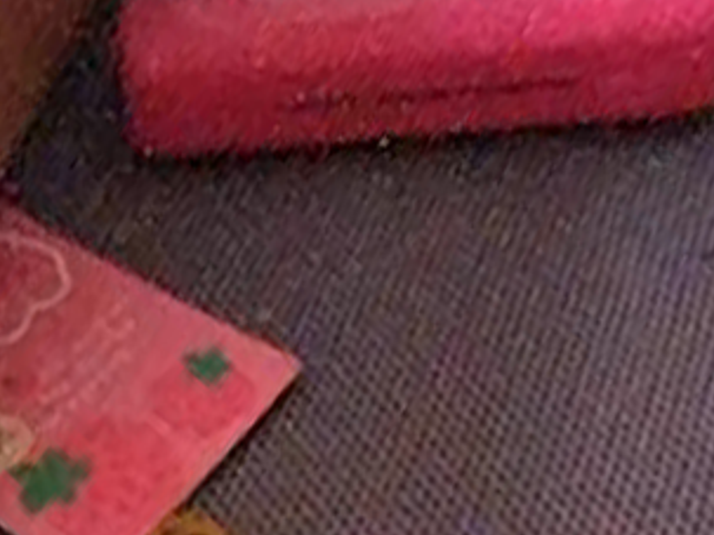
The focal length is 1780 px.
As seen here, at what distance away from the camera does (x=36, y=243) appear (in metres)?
0.418

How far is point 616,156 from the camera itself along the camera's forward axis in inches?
16.57

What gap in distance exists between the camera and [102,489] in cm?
37.4

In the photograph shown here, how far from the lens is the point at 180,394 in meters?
0.387

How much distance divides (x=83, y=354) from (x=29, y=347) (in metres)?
0.013

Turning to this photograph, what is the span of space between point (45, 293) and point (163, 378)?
1.51 inches

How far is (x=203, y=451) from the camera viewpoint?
0.375 metres

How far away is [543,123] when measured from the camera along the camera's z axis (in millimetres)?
416

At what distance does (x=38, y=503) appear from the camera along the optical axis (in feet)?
1.217

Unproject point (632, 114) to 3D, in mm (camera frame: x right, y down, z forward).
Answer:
(64, -36, 418)

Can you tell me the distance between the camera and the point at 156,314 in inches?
15.74

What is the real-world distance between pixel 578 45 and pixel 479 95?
2.5 centimetres

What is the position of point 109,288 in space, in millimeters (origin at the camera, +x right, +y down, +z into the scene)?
(-57, 5, 407)

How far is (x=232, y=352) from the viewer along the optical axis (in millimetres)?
391

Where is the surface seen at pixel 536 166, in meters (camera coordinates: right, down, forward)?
(0.042, -0.024, 0.421)
